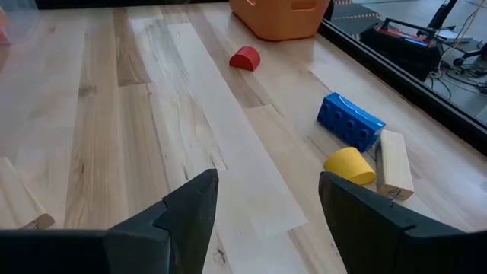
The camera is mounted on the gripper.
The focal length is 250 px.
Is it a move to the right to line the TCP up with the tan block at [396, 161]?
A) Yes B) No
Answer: A
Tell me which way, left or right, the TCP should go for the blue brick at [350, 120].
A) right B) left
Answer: A
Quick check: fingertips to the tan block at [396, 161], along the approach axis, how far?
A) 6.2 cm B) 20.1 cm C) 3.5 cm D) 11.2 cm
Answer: D
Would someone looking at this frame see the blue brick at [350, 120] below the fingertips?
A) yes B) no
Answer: B
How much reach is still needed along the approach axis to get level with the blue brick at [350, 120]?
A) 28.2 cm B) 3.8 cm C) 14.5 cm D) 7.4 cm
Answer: C
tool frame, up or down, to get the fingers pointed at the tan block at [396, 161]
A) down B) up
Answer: A
